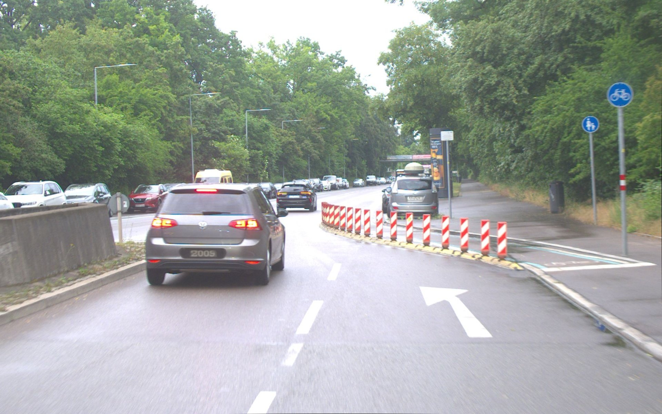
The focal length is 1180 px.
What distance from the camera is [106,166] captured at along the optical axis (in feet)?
205

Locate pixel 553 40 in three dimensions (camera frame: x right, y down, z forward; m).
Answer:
(6.81, -4.89, 35.76)

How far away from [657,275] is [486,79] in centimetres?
1871

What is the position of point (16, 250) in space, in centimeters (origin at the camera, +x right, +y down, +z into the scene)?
(-388, 59, 1465)

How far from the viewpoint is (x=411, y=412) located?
802 cm

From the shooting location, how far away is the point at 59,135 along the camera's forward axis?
59.9 m

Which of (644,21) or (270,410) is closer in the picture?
(270,410)

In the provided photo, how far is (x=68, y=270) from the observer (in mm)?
16365

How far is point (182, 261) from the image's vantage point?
15.3m

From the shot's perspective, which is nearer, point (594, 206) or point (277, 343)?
point (277, 343)

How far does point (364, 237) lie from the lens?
2892 centimetres

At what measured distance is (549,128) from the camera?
32.6m

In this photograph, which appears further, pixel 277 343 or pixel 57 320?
pixel 57 320

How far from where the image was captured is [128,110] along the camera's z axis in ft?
242

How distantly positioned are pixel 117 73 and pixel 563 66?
49235 mm

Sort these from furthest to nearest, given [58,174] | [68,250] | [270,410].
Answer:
[58,174] > [68,250] > [270,410]

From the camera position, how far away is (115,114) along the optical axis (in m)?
63.0

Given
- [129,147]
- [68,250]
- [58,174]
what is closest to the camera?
[68,250]

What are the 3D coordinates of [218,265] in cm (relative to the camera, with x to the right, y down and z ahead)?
(-143, 81, 1527)

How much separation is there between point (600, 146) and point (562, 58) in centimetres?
519

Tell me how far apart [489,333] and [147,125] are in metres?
58.6

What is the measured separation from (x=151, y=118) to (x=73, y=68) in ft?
28.7

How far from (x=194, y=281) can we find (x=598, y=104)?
60.9 feet
